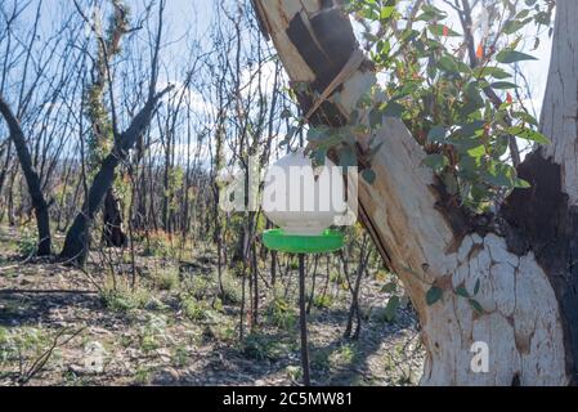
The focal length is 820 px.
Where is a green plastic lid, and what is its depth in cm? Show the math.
Position in the image: (303, 242)
Edge pixels: (263, 241), (343, 242)
Size in pixels = sqrt((343 - 263)^2 + (242 - 241)^2) = 80 px
True size: about 22.6 cm
Distance = focal length * true size / size in pixels = 820 * 22.6 / 80 = 231.7 cm
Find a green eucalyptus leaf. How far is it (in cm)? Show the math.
Position in the image: (512, 57)
Edge pixels: (496, 57), (536, 58)
Size in pixels = sqrt((536 - 496)^2 + (58 - 57)^2) = 40 px
True size: about 9.8 cm
Distance = focal length * true size / size in pixels = 820 * 9.8 / 40 = 200.9 cm
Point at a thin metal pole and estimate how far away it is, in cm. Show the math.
Position in the image: (303, 321)
Edge pixels: (300, 254), (305, 385)
Size in pixels = sqrt((305 - 300)^2 + (385 - 254)^2) = 131 px
True size: about 40.1 cm
Distance = focal length * true size / size in pixels = 820 * 40.1 / 131 = 251.0 cm
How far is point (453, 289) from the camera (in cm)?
206.3
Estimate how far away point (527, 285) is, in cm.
205.3
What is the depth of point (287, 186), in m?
2.30
